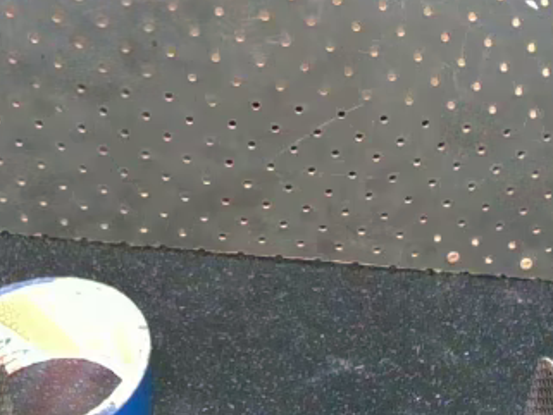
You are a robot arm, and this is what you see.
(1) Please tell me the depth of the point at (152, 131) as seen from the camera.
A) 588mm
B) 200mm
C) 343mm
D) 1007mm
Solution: C
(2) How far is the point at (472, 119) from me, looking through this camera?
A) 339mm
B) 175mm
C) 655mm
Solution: A
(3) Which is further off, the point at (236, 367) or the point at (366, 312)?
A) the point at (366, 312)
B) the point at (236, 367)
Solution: A
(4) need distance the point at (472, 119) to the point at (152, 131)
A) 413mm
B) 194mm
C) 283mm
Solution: B
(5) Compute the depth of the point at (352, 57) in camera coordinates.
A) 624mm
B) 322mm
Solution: B
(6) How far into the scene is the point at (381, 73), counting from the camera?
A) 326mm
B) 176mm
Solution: A
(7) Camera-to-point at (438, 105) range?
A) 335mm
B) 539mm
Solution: A
